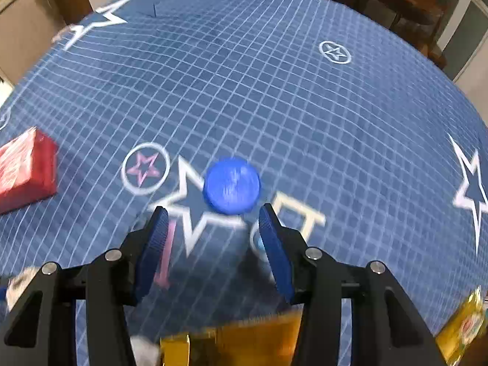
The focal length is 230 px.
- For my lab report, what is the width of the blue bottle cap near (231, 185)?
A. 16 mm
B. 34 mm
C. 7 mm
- B
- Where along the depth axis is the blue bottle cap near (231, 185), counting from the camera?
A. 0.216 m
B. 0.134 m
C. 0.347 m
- B
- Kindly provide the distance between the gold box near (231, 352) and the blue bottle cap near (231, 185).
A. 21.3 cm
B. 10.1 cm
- B
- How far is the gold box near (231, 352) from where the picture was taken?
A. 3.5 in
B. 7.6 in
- A
